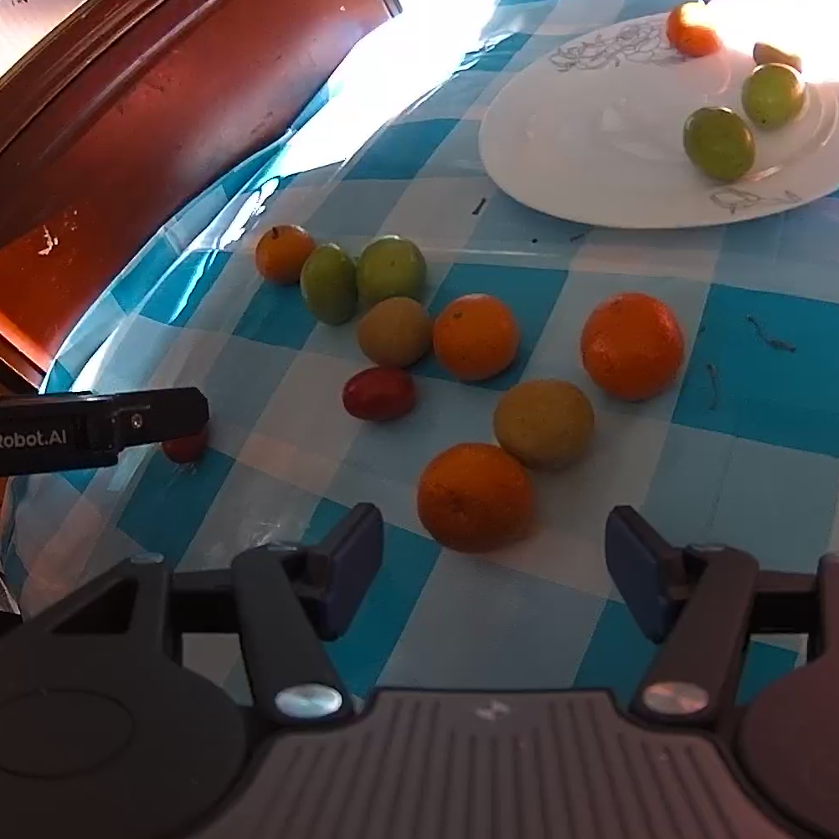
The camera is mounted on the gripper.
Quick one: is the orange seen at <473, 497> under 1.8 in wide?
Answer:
yep
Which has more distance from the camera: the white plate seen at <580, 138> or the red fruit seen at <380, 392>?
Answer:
The white plate is more distant.
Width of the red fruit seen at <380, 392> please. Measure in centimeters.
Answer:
I'd estimate 2.8 cm.
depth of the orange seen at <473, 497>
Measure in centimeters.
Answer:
It's 16.8 cm away.
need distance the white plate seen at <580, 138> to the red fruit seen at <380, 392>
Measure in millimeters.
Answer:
Just about 158 mm.
